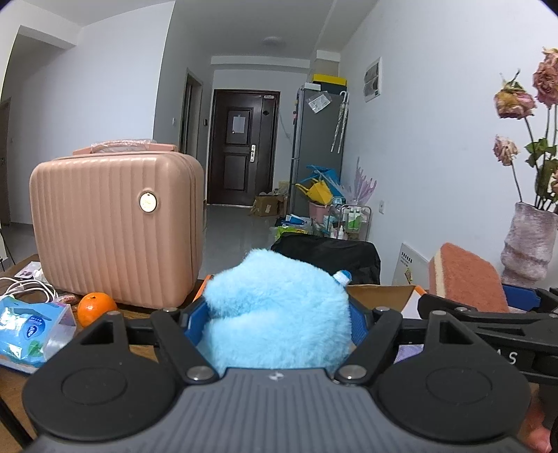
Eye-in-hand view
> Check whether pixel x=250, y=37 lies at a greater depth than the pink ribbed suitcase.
Yes.
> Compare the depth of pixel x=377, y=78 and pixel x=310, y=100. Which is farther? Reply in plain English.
For pixel x=377, y=78 versus pixel x=310, y=100, the deeper object is pixel x=310, y=100.
